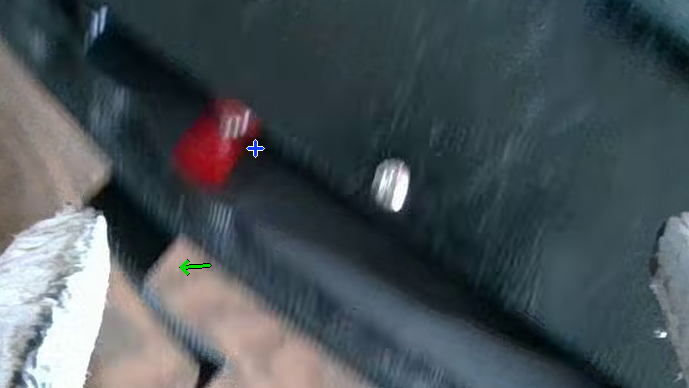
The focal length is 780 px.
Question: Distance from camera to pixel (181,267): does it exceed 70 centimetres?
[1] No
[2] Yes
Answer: 1

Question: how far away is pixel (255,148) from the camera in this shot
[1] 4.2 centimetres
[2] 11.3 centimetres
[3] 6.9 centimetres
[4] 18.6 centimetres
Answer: 4

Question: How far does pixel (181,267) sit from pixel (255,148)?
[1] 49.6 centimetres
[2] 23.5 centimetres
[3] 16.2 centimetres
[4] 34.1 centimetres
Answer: 3

